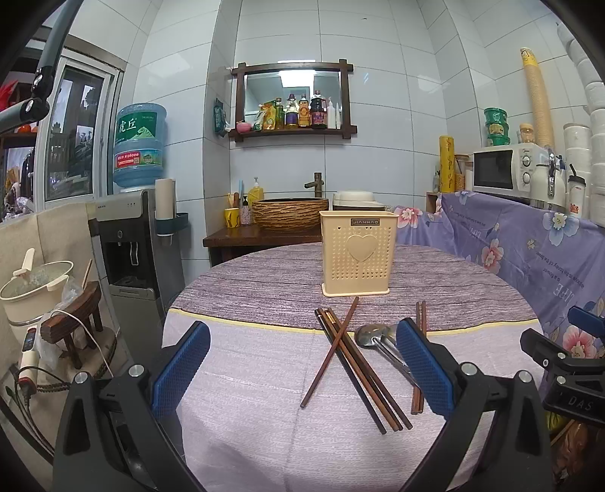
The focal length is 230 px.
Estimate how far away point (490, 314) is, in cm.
31.0
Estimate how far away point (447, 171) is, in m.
1.126
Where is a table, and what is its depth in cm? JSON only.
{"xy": [265, 415], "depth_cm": 18.6}
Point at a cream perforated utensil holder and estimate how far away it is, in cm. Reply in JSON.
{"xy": [357, 254], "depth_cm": 41.1}
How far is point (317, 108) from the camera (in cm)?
114.6
